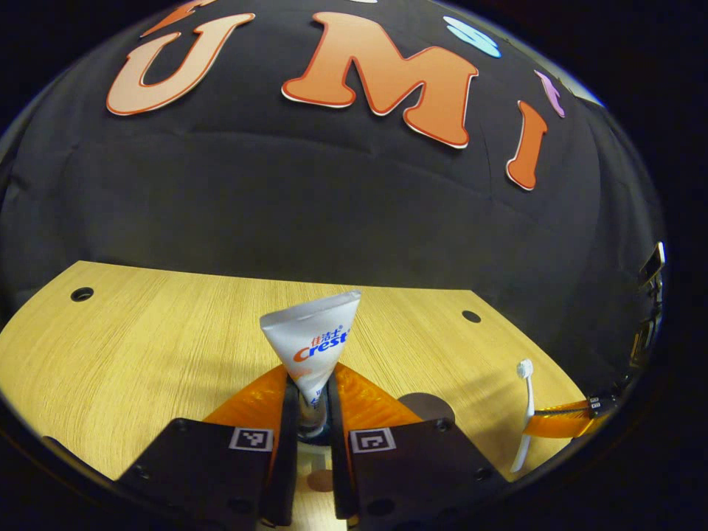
1. From this vantage point, how far off is the spot at (335, 190) in cm? Answer in a sentence.
That's 38.7 centimetres.
2. Tell me the distance from the camera to the spot at (233, 155). Use cm. Tell me briefly.
31.0 centimetres, roughly.
3. how far away is the toothpaste at (314, 343) from the spot at (335, 190)
Use cm. Tell me briefly.
approx 34.8 centimetres
4. How far is the spot at (405, 205) from the spot at (228, 166) in cm? Tell me briefly.
Close to 33.1 centimetres.
5. If you measured from the camera, would the spot at (375, 206) or the toothpaste at (314, 343) be closer? Answer in a sentence.
The toothpaste at (314, 343) is closer to the camera.
